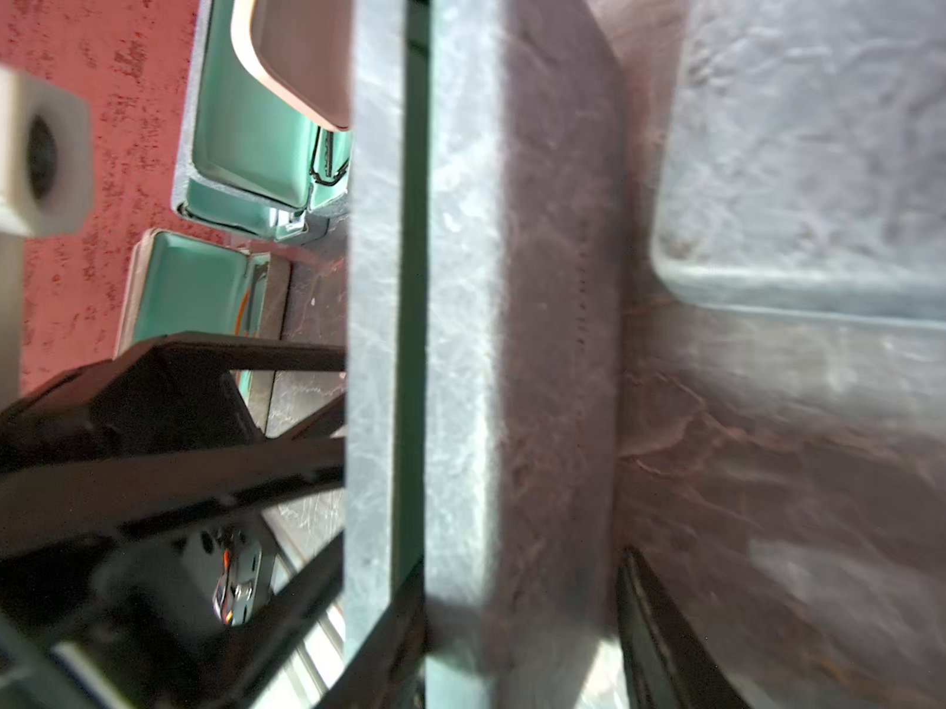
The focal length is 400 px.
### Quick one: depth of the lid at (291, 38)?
Maybe 19.8 cm.

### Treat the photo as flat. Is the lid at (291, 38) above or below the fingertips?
The lid at (291, 38) appears above the fingertips in the photo.

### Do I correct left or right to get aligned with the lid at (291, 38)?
Easy: left.

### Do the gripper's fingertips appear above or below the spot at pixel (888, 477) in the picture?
In the picture, the gripper's fingertips are below the spot at pixel (888, 477).

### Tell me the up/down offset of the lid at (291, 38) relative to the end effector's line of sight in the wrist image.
Jog 12.9 cm up.

